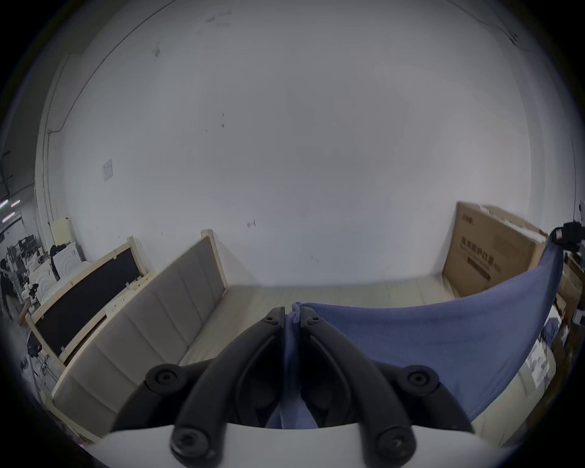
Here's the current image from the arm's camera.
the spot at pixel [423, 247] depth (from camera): 33.9in
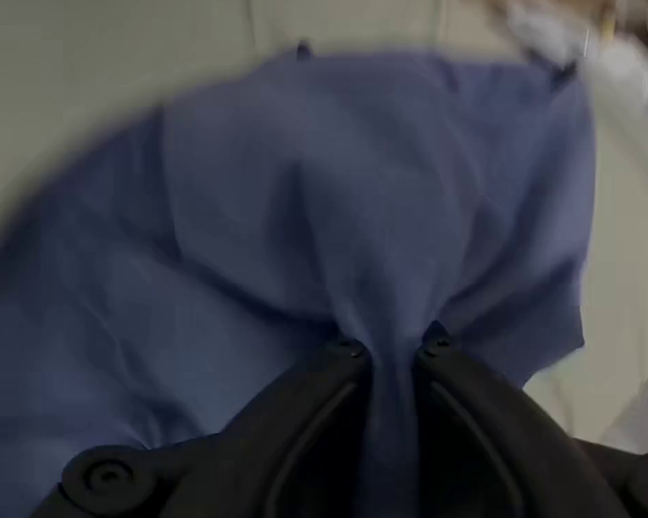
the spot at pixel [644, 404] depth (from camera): 32.5in
